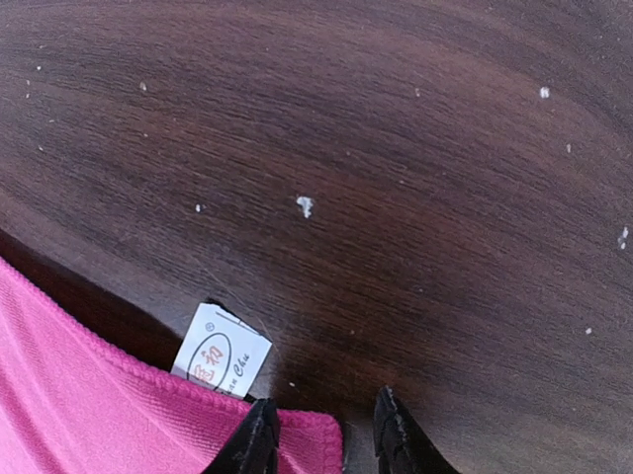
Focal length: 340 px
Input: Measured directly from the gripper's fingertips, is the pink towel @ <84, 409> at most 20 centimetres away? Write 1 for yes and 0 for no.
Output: 1
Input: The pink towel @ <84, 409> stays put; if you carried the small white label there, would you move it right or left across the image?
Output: left
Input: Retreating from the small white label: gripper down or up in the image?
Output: down
